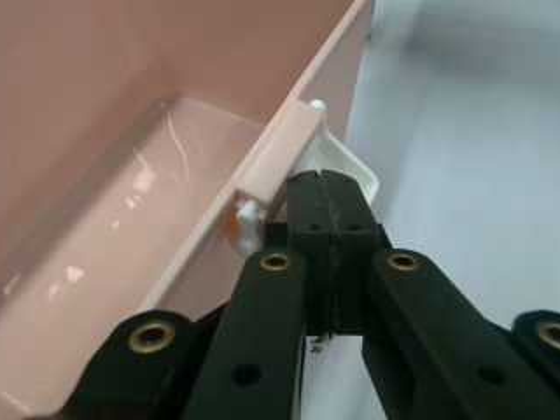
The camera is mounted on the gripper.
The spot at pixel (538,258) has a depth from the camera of 210 mm.
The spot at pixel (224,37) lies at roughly 226 mm from the camera.
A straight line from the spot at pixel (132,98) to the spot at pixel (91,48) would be 42 mm long.
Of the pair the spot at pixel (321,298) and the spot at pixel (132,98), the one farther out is the spot at pixel (132,98).
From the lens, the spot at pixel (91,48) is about 226 mm away.
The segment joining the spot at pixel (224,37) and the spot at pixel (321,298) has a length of 193 mm.
